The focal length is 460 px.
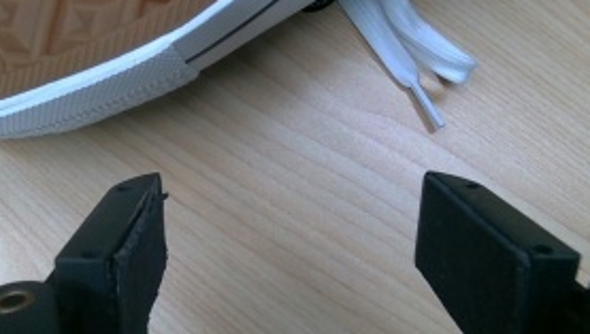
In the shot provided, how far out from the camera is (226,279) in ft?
0.52

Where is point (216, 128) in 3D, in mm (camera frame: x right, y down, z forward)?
(-30, -14, 171)

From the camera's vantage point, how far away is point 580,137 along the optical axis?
19.1 cm

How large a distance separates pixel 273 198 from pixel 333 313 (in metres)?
0.04

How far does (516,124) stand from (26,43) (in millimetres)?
174

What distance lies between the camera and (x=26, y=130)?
0.13 metres

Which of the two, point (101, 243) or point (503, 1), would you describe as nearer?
point (101, 243)

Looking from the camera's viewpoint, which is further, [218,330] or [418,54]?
[418,54]

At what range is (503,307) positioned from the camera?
76 millimetres

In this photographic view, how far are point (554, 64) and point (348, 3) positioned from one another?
0.287 feet

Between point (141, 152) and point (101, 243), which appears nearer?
point (101, 243)

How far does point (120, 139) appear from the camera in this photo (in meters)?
0.17

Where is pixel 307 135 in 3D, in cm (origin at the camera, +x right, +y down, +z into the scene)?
(0.4, -1.2, 17.5)

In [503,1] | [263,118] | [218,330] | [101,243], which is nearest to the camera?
[101,243]

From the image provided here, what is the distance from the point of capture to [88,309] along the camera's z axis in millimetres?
65

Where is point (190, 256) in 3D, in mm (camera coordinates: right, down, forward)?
(-37, 31, 159)

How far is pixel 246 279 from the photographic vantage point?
15.9 centimetres

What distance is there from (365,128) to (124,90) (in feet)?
0.30

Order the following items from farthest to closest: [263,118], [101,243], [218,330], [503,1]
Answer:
[503,1], [263,118], [218,330], [101,243]

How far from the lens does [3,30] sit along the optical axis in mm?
120

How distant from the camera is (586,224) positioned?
0.597 feet

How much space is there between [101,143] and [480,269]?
134mm

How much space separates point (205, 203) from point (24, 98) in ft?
0.23
